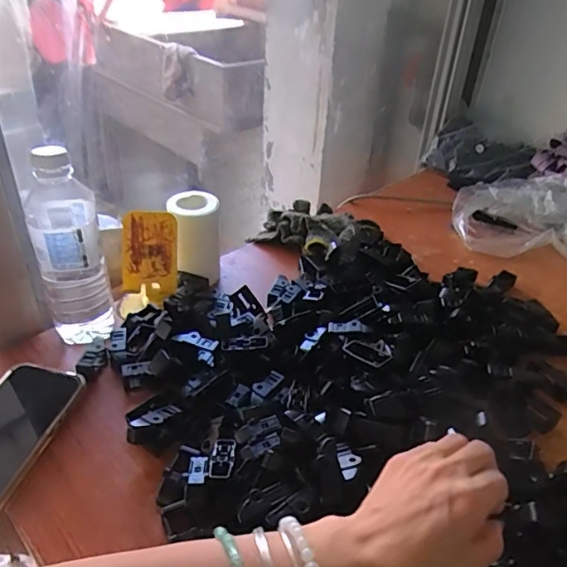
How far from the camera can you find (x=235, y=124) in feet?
4.629

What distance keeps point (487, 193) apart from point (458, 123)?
8.53 inches

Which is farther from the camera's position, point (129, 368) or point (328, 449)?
point (129, 368)

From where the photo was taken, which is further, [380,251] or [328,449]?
[380,251]

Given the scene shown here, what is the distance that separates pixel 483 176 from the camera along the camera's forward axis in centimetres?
94.4

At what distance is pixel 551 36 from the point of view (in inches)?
38.05

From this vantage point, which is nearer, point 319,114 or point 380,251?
point 380,251

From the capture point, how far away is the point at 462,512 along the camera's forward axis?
0.289m

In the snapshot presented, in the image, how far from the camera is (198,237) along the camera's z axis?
0.638m

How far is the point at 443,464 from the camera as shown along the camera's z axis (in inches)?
12.19

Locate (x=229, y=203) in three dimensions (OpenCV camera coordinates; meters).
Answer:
(-0.180, -0.264, 1.696)

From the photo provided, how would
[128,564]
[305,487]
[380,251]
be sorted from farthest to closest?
[380,251], [305,487], [128,564]

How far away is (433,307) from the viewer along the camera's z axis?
1.941 feet

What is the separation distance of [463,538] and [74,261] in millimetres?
413

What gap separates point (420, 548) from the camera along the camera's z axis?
11.20 inches

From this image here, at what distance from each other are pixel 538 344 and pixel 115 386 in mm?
474

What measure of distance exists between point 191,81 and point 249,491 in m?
1.218

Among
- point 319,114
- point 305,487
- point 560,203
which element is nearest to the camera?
point 305,487

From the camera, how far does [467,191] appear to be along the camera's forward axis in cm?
87.3

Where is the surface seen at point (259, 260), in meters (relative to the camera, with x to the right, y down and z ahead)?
(-0.034, -0.033, 0.738)

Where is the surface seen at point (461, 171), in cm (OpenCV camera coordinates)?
(33.5, -21.1, 96.5)

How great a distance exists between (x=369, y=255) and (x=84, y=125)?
376 mm

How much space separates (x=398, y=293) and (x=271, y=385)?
203 millimetres
